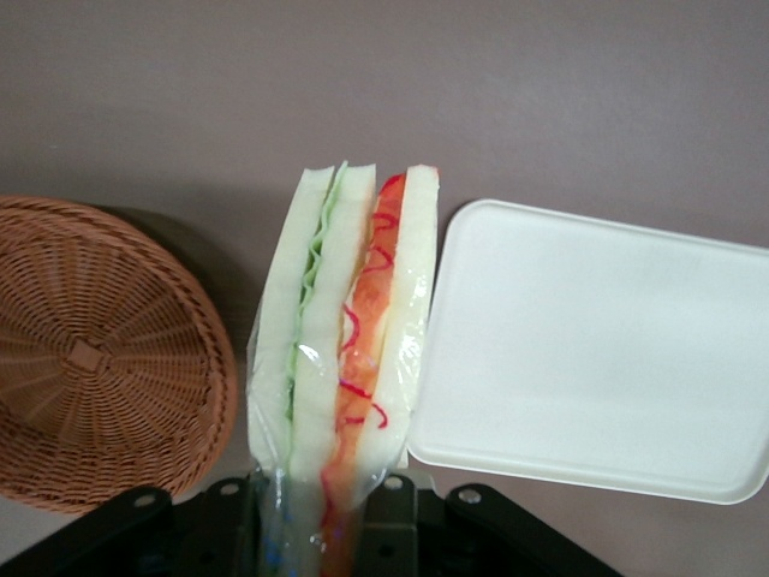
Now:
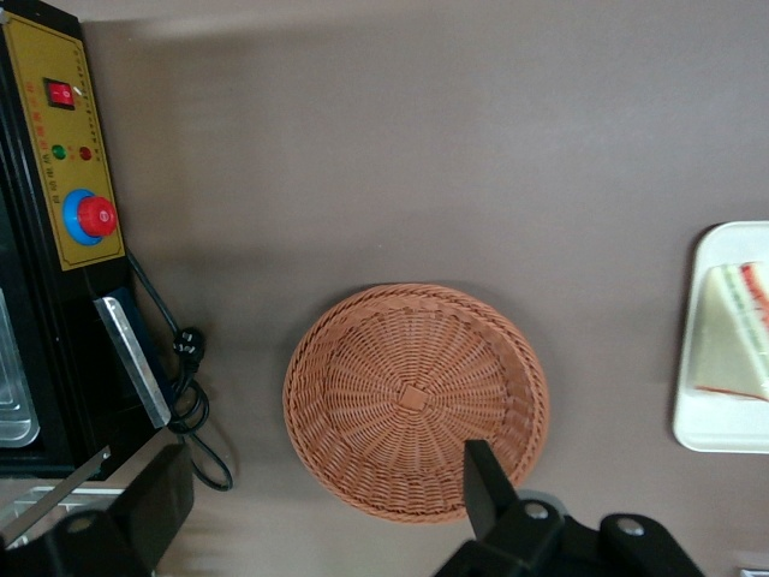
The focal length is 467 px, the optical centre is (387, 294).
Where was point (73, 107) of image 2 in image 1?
out of view
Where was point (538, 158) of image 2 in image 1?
[268, 66]
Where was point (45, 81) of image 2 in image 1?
out of view
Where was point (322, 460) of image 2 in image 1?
out of view
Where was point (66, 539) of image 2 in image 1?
on the gripper
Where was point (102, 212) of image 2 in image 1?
out of view
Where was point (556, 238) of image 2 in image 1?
[285, 180]
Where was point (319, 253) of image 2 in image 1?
out of view
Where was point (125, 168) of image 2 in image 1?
out of view
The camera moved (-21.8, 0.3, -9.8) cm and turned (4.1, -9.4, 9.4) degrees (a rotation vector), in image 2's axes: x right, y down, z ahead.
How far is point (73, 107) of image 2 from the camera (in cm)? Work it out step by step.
Same point in image 1: out of view, so can't triangulate
Depth by eye ≈ 47.2 cm
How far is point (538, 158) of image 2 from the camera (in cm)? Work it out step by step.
Same point in image 1: (268, 66)
Lens distortion: small
Without the rotation = (268, 66) rotated by (-4.1, 9.4, -9.4) degrees = (319, 127)
Disparity in x = 319 − 538 = -219 px
Pixels from centre = 319 − 387 = -68 px
Depth = (focal length × move right − pixels from centre × move ahead) ÷ disparity = (467 × (-21.8) − (-68) × (-9.8)) ÷ (-219) = (-10180.6 − 666.4) ÷ (-219) = -10847 ÷ (-219) = 49.5 cm
